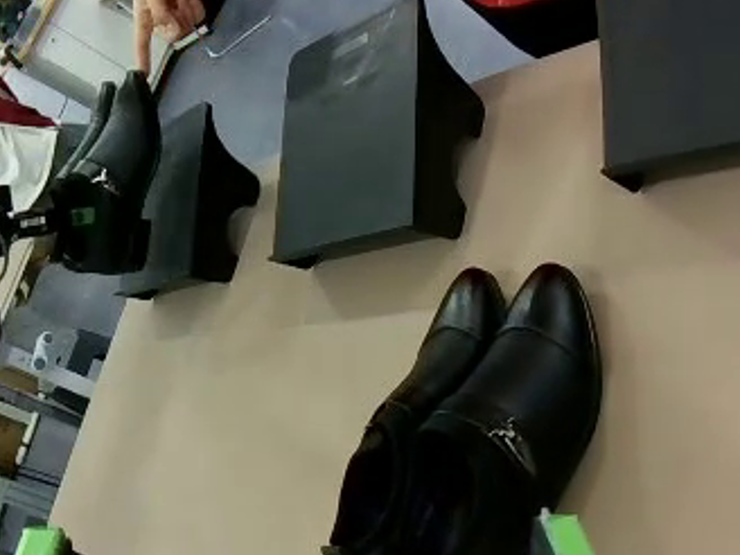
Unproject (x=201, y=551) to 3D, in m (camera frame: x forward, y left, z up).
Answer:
(0.824, 0.176, -0.292)

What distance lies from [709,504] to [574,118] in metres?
0.376

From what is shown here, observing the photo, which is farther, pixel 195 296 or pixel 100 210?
pixel 195 296

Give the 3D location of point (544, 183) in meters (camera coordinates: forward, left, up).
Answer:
(0.710, -0.155, 0.083)

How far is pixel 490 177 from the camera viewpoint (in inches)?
30.28

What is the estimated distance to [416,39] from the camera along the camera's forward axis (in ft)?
2.503

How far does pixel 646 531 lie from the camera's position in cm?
49.2

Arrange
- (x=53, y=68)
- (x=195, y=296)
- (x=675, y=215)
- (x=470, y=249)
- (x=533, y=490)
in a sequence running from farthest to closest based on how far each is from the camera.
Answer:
1. (x=53, y=68)
2. (x=195, y=296)
3. (x=470, y=249)
4. (x=675, y=215)
5. (x=533, y=490)

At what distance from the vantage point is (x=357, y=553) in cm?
54.5

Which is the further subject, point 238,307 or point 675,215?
point 238,307

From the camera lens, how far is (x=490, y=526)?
50.2 centimetres

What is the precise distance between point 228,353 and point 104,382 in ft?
1.089

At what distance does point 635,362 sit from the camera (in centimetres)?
56.0

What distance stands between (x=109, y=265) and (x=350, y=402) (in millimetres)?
418

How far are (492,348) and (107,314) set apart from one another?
3579 mm

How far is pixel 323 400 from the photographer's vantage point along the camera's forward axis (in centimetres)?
79.8

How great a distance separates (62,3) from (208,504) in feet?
14.847

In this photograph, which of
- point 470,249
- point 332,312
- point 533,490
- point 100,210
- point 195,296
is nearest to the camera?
point 533,490

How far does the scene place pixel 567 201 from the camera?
678 mm

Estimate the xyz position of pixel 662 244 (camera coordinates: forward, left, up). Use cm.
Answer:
(58.7, -21.9, 2.6)

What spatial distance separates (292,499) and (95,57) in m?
4.563

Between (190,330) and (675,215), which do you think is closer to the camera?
(675,215)

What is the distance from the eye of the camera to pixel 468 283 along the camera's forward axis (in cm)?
66.4
